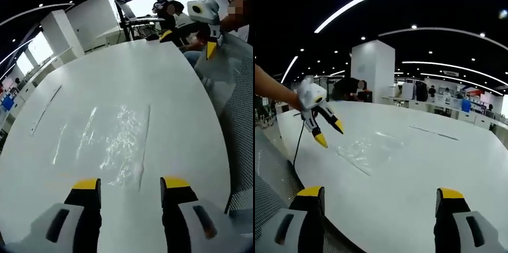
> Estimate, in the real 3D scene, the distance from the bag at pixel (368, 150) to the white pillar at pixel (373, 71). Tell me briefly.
About 103.4 inches, straight-line.
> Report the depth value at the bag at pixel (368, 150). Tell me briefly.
Approximately 14.3 inches.
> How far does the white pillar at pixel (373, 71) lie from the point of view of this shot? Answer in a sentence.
That's 100.0 inches.
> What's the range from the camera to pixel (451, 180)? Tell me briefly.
8.8 inches, roughly.
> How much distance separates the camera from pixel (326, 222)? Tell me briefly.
Close to 4.8 inches.
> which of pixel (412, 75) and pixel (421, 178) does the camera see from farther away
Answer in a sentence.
Pixel (412, 75) is further away.
